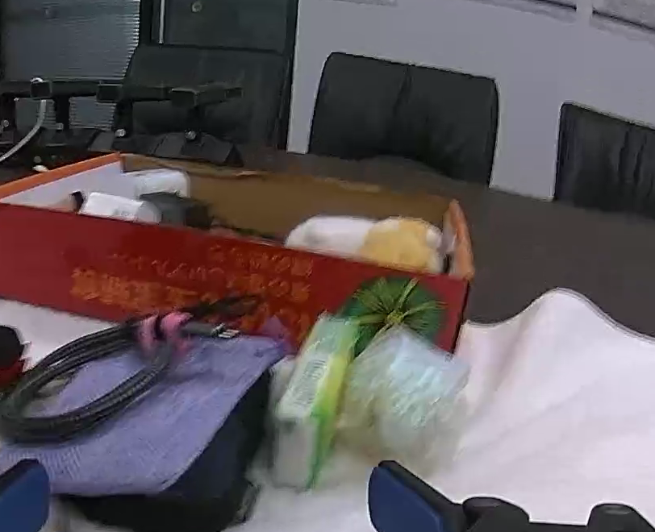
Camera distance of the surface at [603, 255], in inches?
It's roughly 28.3 in from the lens.
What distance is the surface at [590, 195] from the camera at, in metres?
It's 1.509 m away.
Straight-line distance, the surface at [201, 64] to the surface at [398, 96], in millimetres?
Looks like 553 mm.
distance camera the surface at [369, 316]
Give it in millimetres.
I'd say 321 mm.
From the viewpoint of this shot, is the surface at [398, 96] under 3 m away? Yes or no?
Yes
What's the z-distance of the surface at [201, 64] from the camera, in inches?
It's about 62.8 in away.
